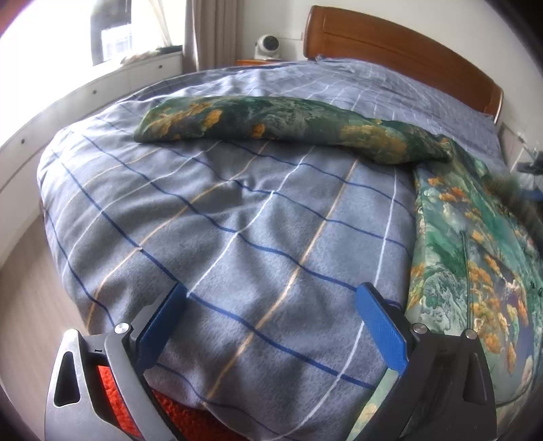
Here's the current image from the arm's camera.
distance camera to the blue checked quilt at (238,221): 0.151 m
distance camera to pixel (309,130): 0.200 m
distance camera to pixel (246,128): 0.203 m
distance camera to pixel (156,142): 0.207 m
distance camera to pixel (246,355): 0.085 m
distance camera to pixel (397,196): 0.176 m
